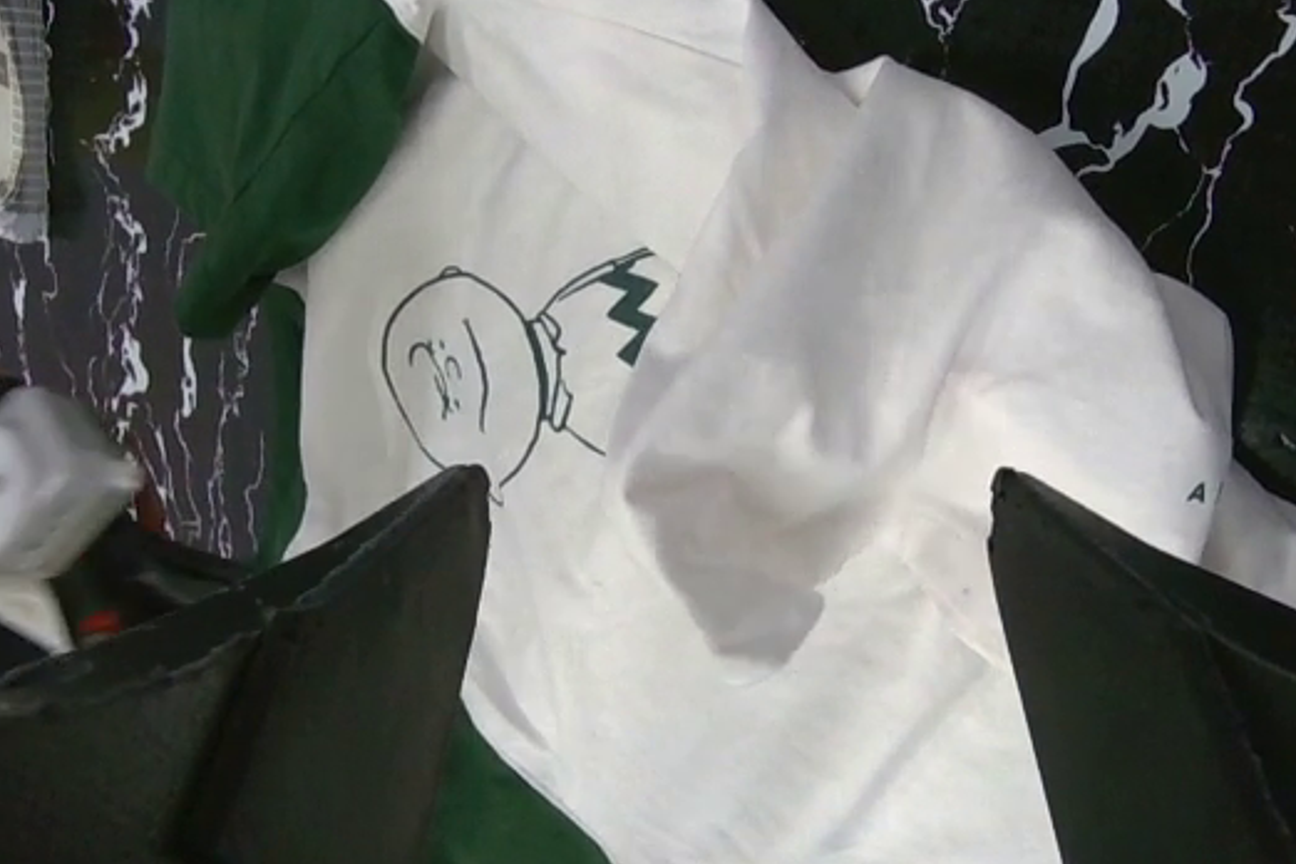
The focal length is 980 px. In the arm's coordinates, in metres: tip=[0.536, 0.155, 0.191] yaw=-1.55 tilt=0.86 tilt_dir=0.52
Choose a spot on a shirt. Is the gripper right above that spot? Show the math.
Shirt: pixel (934, 378)
Spot straight below the gripper: (969, 376)
Gap right in the image ≈ -0.008 m
Gap up in the image ≈ -0.001 m
Image right, in the arm's axes = (cos(yaw), sin(yaw)) = (cos(-1.55), sin(-1.55)) = (0.021, -1.000)
Image up, in the arm's axes = (-sin(yaw), cos(yaw)) = (1.000, 0.021)
Move = gap right · image right + gap up · image up = -0.008 · (0.021, -1.000) + (-0.001) · (1.000, 0.021) = (-0.001, 0.008) m
Goal = tip + move = (0.536, 0.155) + (-0.001, 0.008) = (0.535, 0.163) m
Distance to move = √((-0.001)² + 0.008²) = 0.008 m
Lined up (within 0.02 m)? 0.008 < 0.02, so yes
